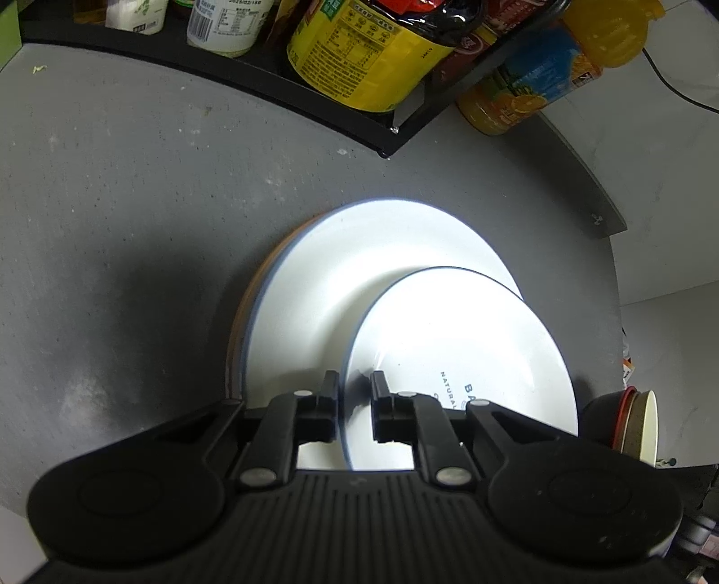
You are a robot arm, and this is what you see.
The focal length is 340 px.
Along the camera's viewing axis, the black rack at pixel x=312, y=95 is 0.191 m out.
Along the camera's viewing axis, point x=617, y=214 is 0.494 m out.
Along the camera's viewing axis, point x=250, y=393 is 0.122 m out.
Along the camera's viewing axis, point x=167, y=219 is 0.156 m out.
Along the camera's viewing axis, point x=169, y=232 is 0.156 m out.
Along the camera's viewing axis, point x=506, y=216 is 0.319 m out.
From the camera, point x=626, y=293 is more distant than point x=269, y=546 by 0.789 m.
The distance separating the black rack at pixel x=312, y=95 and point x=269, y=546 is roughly 0.232 m.
